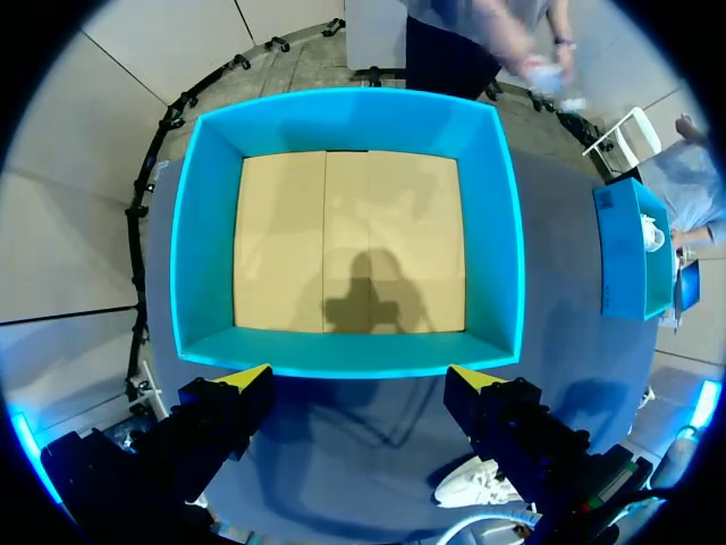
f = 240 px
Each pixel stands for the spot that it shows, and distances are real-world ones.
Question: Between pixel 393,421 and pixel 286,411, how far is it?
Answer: About 17.8 centimeters, straight-line.

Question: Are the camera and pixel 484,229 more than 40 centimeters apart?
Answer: No

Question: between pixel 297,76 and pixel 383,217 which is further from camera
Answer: That's pixel 297,76.

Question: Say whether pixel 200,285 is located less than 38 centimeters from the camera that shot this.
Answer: Yes

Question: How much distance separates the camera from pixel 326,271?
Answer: I'd estimate 33.8 centimeters.

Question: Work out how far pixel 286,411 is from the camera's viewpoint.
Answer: It's about 34.2 centimeters away.

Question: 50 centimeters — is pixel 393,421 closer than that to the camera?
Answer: Yes

